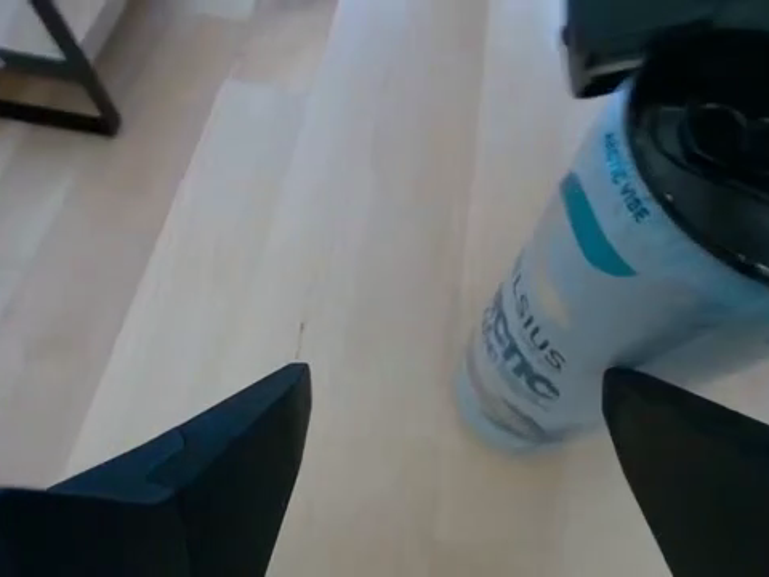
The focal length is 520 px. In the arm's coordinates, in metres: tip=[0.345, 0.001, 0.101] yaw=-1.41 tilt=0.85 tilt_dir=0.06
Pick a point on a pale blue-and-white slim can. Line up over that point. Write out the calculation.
Pale blue-and-white slim can: at (598, 273)
Where the gripper would land: (404, 471)
Gap right in the picture ~ 0.024 m
Gap up in the picture ~ 0.015 m
Picture right, in the arm's axes = (cos(yaw), sin(yaw)) = (cos(-1.41), sin(-1.41)) = (0.160, -0.987)
Picture up, in the arm's axes = (-sin(yaw), cos(yaw)) = (0.987, 0.160)
Move = gap right * picture right + gap up * picture up = 0.024 * (0.160, -0.987) + 0.015 * (0.987, 0.160) = (0.019, -0.021) m
Goal = tip + move = (0.345, 0.001) + (0.019, -0.021) = (0.364, -0.020) m
Length of the move = sqrt(0.019**2 + (-0.021)**2) = 0.028 m
Lined up already (within 0.02 m)? 0.028 >= 0.02, so no
